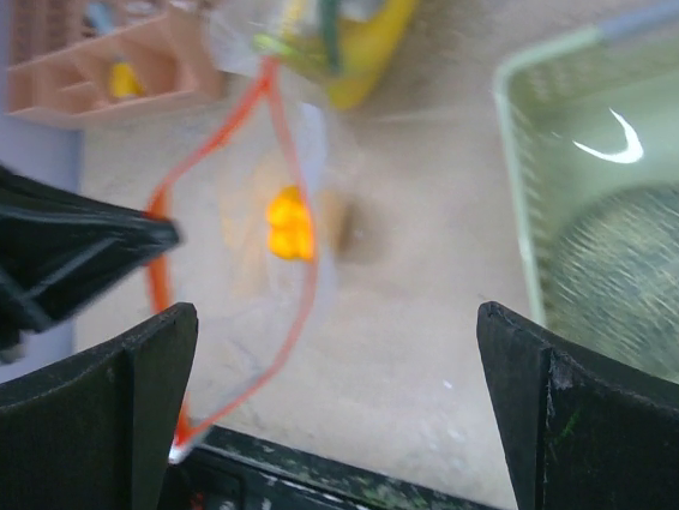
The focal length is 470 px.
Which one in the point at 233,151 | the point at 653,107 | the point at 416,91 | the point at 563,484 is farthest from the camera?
the point at 233,151

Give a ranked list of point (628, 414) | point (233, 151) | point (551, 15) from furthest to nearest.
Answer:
point (233, 151), point (551, 15), point (628, 414)

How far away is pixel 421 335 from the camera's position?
0.431 metres

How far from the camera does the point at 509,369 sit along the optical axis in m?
0.123

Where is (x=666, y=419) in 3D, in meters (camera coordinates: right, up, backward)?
(0.045, -0.023, -0.063)

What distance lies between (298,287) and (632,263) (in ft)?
1.006

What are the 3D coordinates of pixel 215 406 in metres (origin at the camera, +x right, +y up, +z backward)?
(-0.149, -0.181, -0.561)

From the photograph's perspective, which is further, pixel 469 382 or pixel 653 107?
pixel 469 382

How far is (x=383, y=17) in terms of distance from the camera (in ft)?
1.267

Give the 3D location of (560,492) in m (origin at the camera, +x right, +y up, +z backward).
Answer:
(0.045, -0.048, -0.094)

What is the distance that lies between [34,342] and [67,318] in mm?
559

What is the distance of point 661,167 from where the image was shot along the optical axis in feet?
1.114

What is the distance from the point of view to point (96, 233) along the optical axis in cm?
23.5

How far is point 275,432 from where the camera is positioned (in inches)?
20.27

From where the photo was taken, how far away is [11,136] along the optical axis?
66.9 cm

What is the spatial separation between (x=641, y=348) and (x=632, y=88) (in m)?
0.194

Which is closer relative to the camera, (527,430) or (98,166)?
(527,430)

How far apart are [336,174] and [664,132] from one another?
27.9cm

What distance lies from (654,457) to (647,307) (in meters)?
0.330

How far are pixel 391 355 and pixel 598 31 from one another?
30.2 centimetres

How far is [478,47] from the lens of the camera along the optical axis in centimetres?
41.3

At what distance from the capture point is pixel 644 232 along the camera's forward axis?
344 millimetres

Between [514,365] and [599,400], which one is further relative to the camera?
[514,365]
